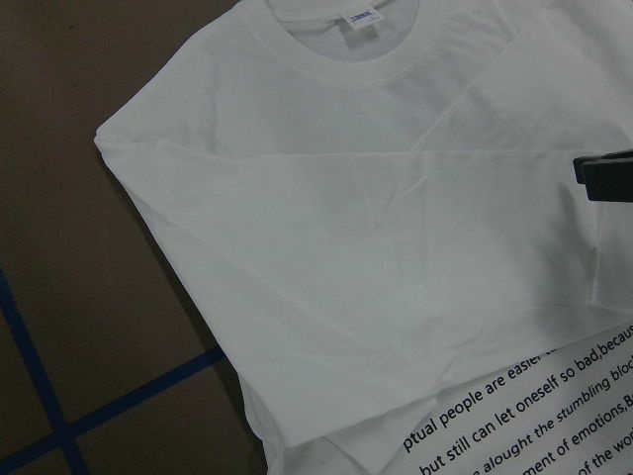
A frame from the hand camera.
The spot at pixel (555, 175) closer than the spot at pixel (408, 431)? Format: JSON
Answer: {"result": false}
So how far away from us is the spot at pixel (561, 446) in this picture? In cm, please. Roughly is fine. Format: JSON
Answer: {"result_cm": 34}
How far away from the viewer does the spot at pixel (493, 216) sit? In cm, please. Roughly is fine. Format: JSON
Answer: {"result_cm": 38}
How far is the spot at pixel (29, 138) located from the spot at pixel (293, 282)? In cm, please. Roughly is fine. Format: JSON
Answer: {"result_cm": 23}
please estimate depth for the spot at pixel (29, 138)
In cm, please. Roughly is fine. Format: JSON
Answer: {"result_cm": 35}
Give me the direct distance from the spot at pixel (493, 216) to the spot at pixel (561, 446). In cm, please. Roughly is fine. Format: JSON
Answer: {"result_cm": 18}
